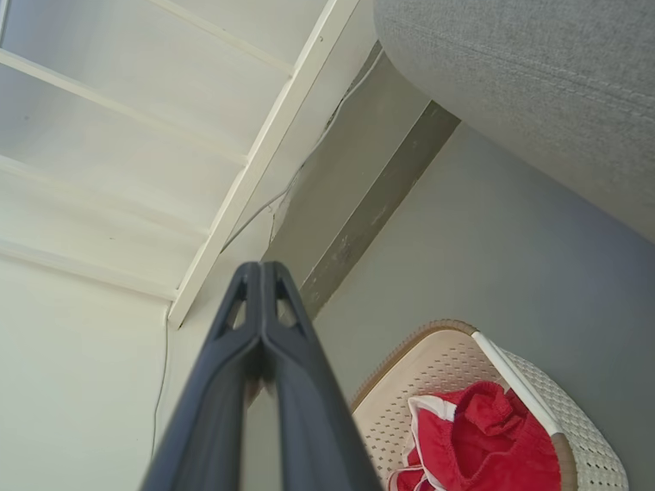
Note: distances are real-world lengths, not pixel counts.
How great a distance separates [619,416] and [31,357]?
3.280 feet

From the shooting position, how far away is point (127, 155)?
3.207 feet

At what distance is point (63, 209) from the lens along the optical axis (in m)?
0.902

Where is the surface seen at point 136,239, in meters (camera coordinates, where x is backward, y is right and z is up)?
(-0.991, -0.472, 0.016)

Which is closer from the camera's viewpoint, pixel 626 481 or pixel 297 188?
pixel 626 481

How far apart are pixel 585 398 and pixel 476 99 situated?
1.083ft

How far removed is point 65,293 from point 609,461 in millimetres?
972

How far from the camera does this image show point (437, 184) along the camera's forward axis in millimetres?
760

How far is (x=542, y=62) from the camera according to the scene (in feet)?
0.808

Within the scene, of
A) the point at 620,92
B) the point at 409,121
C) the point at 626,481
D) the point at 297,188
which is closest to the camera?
the point at 620,92

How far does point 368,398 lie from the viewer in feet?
1.750

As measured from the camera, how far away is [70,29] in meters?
0.799

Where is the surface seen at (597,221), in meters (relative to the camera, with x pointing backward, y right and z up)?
(-0.527, 0.298, 0.027)

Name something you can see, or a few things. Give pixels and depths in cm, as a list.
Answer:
- basket (597, 466): 36.5 cm

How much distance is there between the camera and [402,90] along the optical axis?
819 mm

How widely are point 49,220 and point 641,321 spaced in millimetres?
1040

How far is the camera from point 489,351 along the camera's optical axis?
1.312 feet

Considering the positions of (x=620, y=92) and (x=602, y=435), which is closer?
(x=620, y=92)
